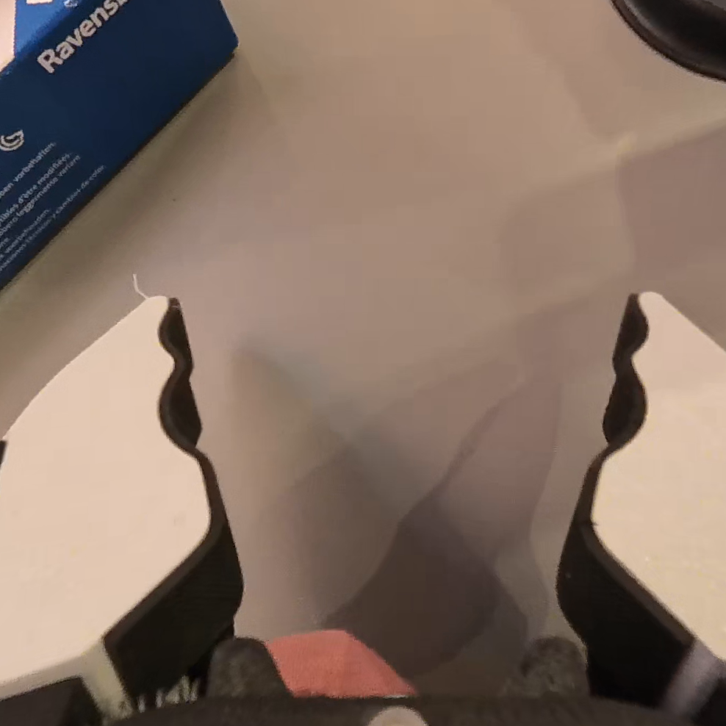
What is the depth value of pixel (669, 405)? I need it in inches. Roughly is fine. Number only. 3
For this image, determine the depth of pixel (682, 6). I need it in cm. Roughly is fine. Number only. 16
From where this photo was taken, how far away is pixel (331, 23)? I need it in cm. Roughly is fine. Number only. 18
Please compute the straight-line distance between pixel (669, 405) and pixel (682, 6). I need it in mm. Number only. 135
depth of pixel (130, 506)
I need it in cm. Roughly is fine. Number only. 8
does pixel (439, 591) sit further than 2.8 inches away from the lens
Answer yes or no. Yes
